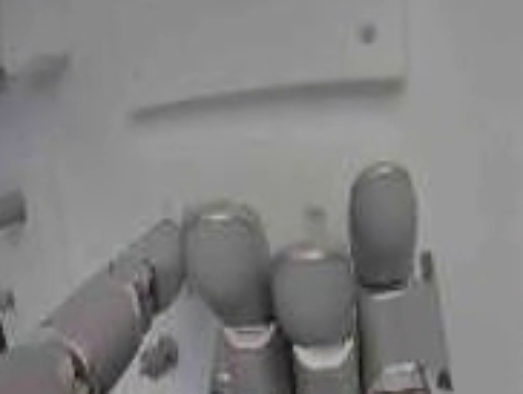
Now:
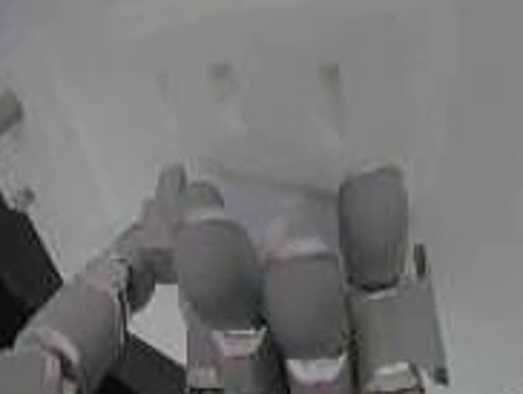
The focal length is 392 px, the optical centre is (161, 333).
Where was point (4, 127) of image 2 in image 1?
[3, 223]
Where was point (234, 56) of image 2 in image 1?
[232, 195]
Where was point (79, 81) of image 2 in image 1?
[84, 200]
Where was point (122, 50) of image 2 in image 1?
[132, 177]
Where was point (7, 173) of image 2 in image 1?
out of view
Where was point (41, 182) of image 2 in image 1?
[24, 291]
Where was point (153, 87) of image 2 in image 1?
[154, 216]
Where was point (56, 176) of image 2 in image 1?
[40, 289]
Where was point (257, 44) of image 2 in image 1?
[253, 187]
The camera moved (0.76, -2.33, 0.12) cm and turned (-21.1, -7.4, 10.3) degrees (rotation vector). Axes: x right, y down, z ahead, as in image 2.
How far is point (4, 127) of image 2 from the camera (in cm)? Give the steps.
Same point in image 1: (3, 223)
Lens distortion: too large to triangulate
Depth ≈ 19.9 cm
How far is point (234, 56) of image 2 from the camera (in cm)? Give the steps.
Same point in image 1: (232, 195)
Lens distortion: too large to triangulate
Depth ≈ 11.2 cm
